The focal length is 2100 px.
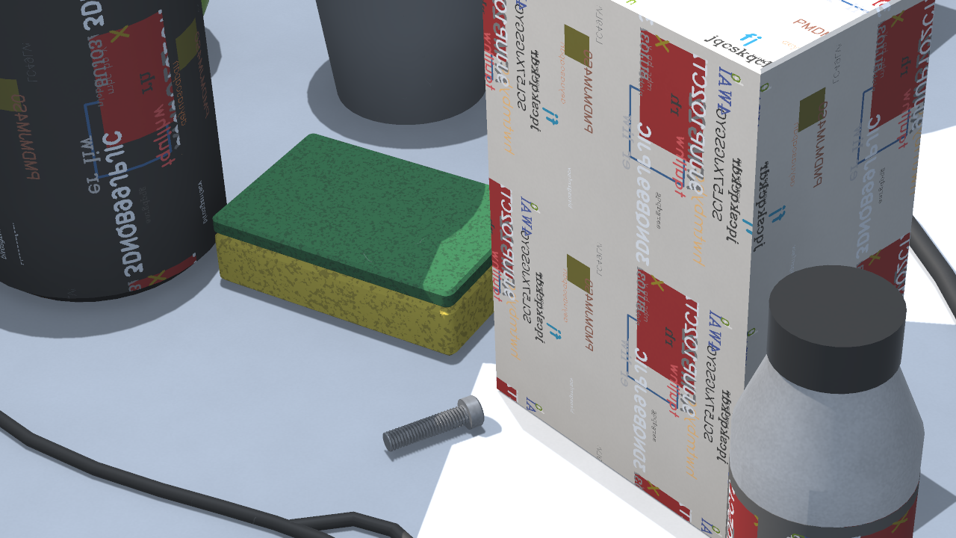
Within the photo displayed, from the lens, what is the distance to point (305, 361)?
2.083ft

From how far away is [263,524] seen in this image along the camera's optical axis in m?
0.574

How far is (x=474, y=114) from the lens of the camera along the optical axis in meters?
0.746

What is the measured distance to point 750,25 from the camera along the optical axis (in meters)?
0.489

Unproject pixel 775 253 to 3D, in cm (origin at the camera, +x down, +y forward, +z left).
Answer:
(-0.4, 50.9, -7.2)

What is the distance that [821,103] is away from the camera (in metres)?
0.494

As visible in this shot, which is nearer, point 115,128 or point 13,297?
point 115,128

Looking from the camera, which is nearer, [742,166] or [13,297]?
[742,166]

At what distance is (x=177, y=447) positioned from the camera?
0.605m

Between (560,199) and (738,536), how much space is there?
110 mm

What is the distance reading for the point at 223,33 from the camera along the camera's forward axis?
0.799m

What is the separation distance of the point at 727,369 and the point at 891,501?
0.229 feet

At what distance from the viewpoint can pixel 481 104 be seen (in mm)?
751

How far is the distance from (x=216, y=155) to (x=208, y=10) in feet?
0.524

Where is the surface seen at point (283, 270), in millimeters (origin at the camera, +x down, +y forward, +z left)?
(0, 650, 60)

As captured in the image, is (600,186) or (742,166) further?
(600,186)

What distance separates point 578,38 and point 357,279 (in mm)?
146
